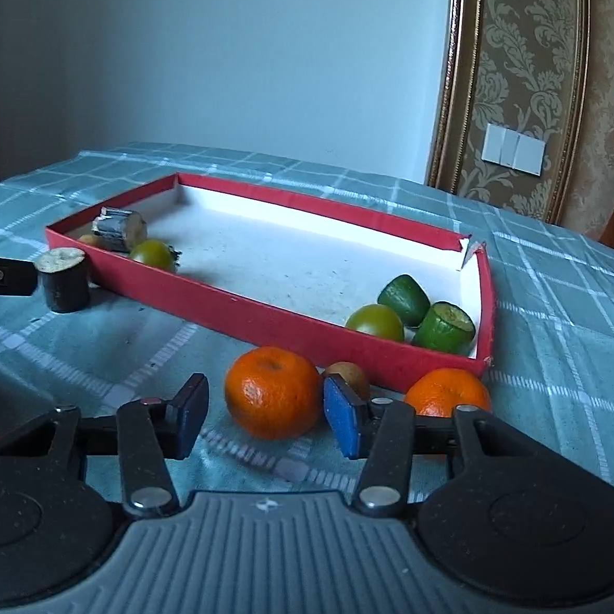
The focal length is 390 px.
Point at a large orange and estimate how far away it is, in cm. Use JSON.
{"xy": [271, 385], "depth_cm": 15.8}
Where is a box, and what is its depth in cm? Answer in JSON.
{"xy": [277, 268], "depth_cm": 31.3}
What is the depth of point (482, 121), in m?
0.73
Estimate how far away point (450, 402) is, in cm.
15.2
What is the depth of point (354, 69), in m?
0.79
